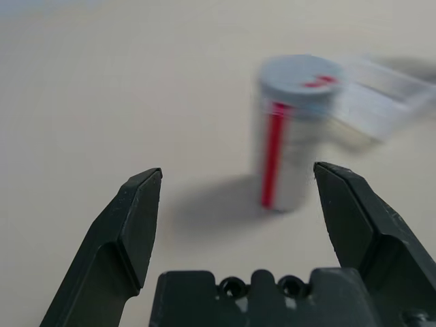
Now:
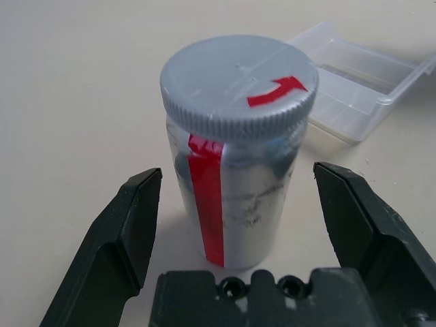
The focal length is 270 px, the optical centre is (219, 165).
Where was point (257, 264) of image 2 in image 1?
[301, 225]
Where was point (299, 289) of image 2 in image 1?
on the gripper
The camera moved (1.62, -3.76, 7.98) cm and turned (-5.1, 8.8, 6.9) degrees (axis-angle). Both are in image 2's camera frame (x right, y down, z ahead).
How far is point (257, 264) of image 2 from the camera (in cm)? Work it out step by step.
Same point in image 1: (301, 225)
Lens distortion: small
With the camera's turn undone = (301, 225) rotated by (5.1, -8.8, -6.9) degrees = (261, 191)
Parallax in y = 191 - 264 = -73 px
Pixels from centre = 191 - 165 = 26 px
Depth = (focal length · move down - pixels from centre · move ahead) / parallax = (270 · (-3.76) - 26 · 7.98) / (-73) = (-1015.2 - 207.48) / (-73) = -1222.68 / (-73) = 16.7 cm
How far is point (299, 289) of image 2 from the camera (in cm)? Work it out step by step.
Same point in image 1: it moves with the camera, so can't triangulate
Estimated depth ≈ 6.3 cm
